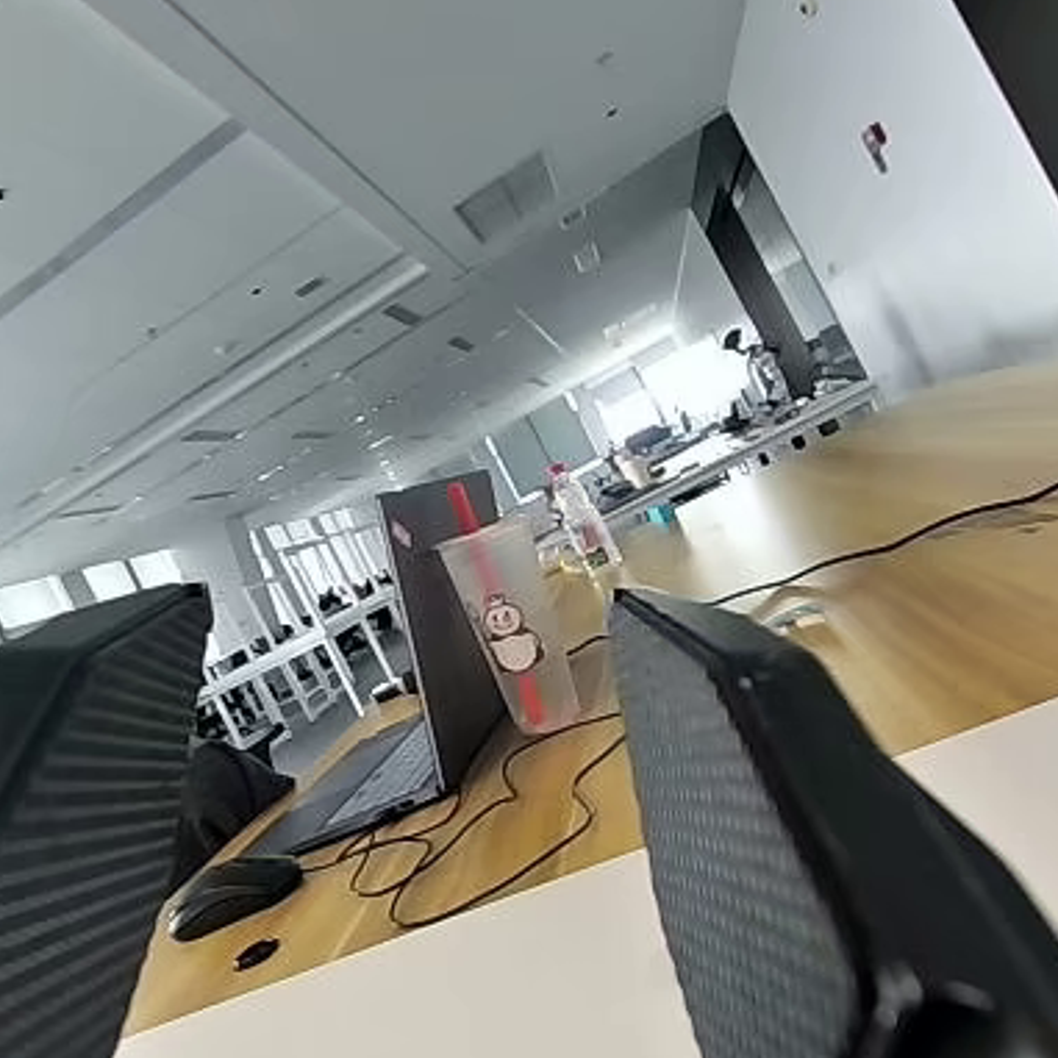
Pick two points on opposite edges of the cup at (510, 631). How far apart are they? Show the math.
Actual size ~ 6.2 cm
Opposite edges: (482, 642), (552, 615)
Size in pixels = sqrt((552 - 482)**2 + (642 - 615)**2) = 75 px
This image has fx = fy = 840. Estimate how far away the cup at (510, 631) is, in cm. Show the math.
Depth = focal length * actual size / size in pixels = 840 * 6.2 / 75 = 69.4 cm
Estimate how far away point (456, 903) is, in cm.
45.7
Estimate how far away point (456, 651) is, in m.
0.687
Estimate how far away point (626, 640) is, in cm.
9.2
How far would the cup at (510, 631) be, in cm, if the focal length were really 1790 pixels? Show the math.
Depth = focal length * actual size / size in pixels = 1790 * 6.2 / 75 = 148.0 cm
